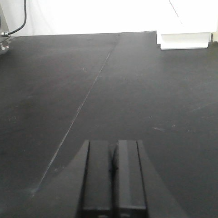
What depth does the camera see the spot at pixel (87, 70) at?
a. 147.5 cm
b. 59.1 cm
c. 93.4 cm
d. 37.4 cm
b
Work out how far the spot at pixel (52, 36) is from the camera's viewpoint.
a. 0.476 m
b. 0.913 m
b
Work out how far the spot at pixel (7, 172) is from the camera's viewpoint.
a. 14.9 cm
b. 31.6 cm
b
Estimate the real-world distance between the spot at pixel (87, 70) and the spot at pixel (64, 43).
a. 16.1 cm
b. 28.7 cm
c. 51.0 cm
b
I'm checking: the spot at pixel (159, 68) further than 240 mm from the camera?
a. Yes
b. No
a
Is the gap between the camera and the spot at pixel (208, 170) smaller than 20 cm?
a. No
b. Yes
a
